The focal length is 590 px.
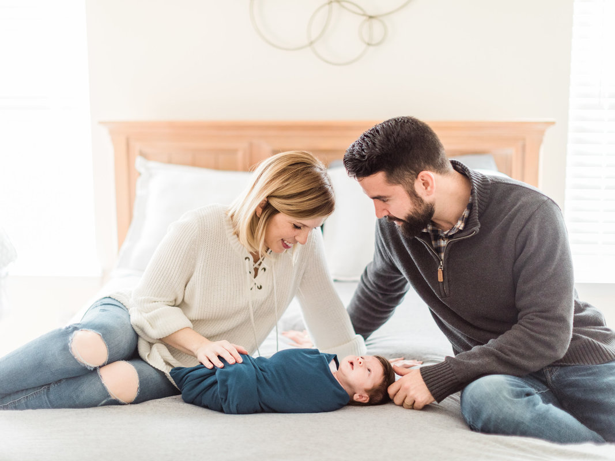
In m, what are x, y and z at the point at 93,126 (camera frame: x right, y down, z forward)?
(-1.01, -0.49, 2.73)

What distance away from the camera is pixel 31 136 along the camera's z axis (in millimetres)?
2818

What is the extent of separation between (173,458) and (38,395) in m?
0.43

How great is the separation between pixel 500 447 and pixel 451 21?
201cm

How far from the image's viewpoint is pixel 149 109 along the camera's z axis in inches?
107

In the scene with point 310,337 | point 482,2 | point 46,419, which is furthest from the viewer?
point 482,2

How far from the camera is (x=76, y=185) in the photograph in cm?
286

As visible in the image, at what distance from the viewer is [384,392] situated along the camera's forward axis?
137 cm

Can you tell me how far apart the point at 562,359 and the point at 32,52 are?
8.56 feet

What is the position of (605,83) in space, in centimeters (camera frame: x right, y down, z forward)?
(134, -66, 266)

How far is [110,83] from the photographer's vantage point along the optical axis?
269 centimetres

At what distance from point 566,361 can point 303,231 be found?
26.9 inches

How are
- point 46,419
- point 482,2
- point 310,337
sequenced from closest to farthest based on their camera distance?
point 46,419, point 310,337, point 482,2

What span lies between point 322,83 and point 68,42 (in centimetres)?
122

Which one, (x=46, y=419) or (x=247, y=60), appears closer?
(x=46, y=419)

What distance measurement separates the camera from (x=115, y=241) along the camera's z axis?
2.79 meters

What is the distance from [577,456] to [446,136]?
1700 millimetres

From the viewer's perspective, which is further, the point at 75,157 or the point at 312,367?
the point at 75,157

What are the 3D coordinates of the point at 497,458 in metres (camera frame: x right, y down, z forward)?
(0.34, 0.41, 1.05)

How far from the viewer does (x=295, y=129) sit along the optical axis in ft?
8.51

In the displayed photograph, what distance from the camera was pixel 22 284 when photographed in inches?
112

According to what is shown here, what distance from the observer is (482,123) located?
2532 mm

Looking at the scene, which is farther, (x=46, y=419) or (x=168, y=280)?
(x=168, y=280)
